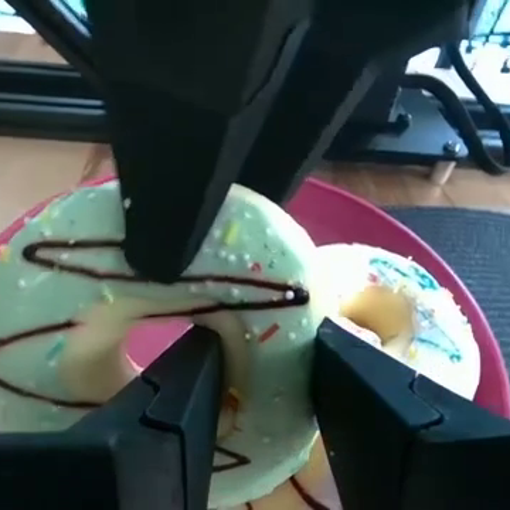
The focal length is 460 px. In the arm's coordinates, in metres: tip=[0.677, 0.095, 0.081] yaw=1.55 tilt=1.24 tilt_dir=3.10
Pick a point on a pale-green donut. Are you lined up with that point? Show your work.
Pale-green donut: pixel (70, 333)
Spot straight below the gripper: (269, 334)
Gap right in the image ~ -0.046 m
Gap up in the image ~ -0.004 m
Image right, in the arm's axes = (cos(yaw), sin(yaw)) = (cos(1.55), sin(1.55)) = (0.021, 1.000)
Image up, in the arm's axes = (-sin(yaw), cos(yaw)) = (-1.000, 0.021)
Move = gap right * image right + gap up * image up = -0.046 * (0.021, 1.000) + (-0.004) * (-1.000, 0.021) = (0.003, -0.046) m
Goal = tip + move = (0.677, 0.095) + (0.003, -0.046) = (0.680, 0.049) m
Length of the move = sqrt(0.003**2 + (-0.046)**2) = 0.046 m
Lined up (within 0.02 m)? 0.046 >= 0.02, so no
